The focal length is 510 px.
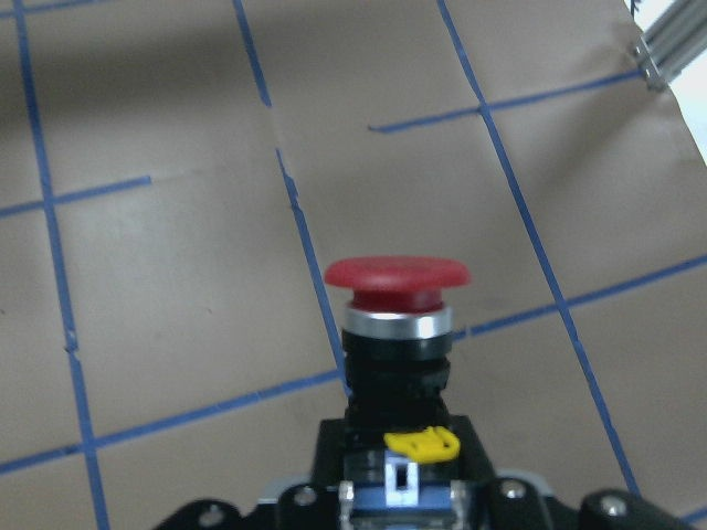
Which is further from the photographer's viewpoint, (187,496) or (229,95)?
(229,95)

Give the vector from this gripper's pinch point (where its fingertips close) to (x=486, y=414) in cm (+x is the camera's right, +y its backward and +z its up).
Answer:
(11.4, -33.6, -8.7)

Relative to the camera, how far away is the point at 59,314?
0.48 m

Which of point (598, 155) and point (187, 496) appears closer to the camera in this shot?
point (187, 496)

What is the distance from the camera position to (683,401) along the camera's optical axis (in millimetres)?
516

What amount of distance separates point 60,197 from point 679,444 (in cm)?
66.4

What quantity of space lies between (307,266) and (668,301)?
15.04 inches

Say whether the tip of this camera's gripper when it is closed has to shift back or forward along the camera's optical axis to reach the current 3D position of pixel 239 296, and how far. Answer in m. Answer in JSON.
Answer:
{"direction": "forward", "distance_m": 0.344}

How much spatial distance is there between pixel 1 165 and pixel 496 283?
51.8 cm

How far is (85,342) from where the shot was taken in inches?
18.93

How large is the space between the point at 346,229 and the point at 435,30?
0.27 m

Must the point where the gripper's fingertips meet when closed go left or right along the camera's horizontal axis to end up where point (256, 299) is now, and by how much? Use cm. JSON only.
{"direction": "left", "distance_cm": 10.9}

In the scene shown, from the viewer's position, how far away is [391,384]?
132 millimetres

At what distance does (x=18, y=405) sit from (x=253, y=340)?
21.6 centimetres

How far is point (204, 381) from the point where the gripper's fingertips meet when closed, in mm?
359

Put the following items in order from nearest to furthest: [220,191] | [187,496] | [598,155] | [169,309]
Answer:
[187,496], [169,309], [220,191], [598,155]

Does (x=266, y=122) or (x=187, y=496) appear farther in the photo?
(x=266, y=122)

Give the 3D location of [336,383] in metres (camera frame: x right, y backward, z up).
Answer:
(-0.019, -0.491, -0.113)

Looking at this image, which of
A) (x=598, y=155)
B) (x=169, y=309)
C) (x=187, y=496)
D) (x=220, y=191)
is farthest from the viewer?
(x=598, y=155)

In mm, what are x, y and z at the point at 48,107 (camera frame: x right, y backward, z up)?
(-323, -538, 166)

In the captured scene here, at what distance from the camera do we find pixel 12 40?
1.821 ft

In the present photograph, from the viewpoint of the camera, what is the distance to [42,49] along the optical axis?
0.56m

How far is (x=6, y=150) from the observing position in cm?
52.2

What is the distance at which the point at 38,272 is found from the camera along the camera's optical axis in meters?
0.49

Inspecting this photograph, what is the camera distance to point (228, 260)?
51.2cm

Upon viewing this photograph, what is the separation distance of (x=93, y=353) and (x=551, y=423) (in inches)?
17.38

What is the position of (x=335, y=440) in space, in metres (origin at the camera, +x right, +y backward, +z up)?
(-0.006, -0.141, -0.048)
